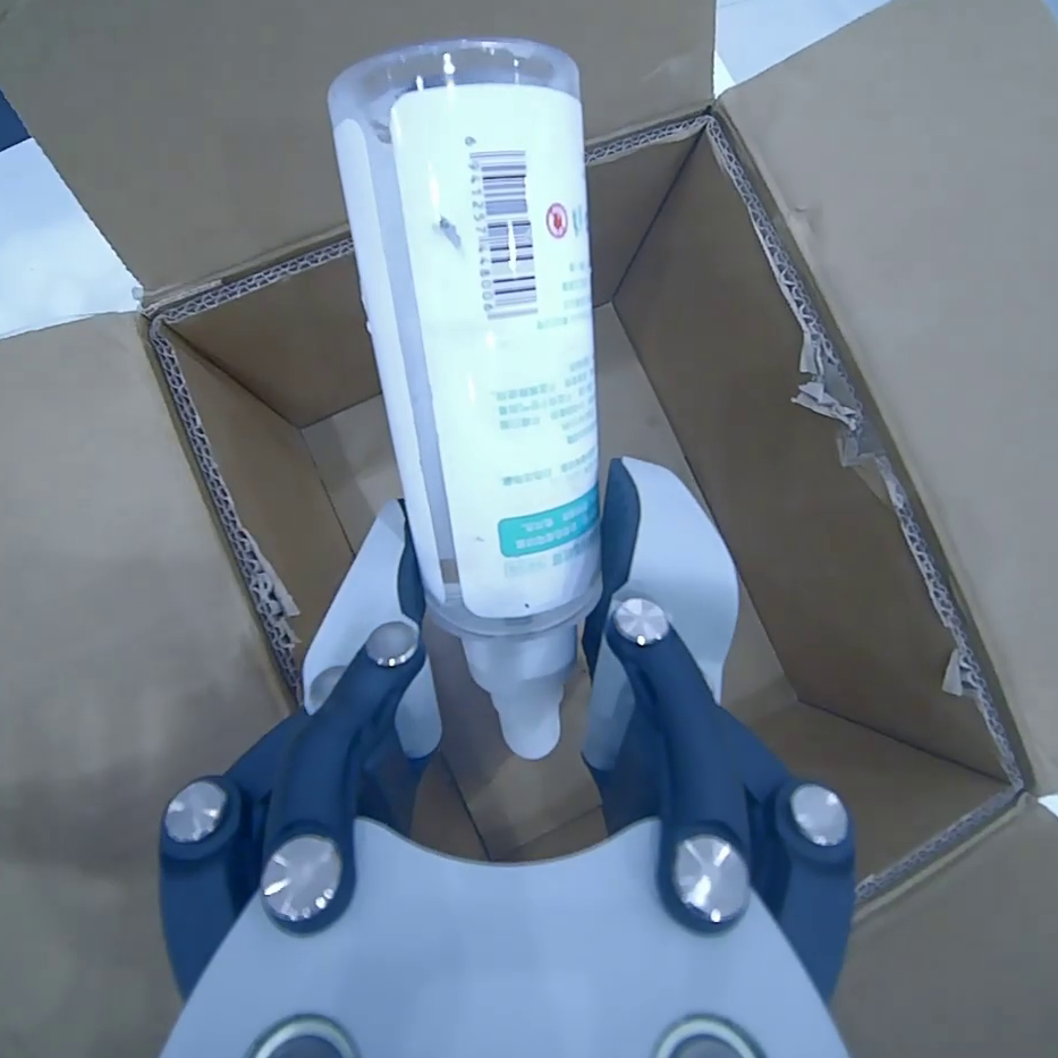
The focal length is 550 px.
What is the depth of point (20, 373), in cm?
16.3
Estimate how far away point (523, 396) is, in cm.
8.8
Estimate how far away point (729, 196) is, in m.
0.212
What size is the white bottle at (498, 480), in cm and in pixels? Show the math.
Physical size ≈ 13.9 cm
Edge pixels: (447, 42), (531, 757)
Size in the image = sqrt((531 - 447)^2 + (757 - 42)^2) = 720 px
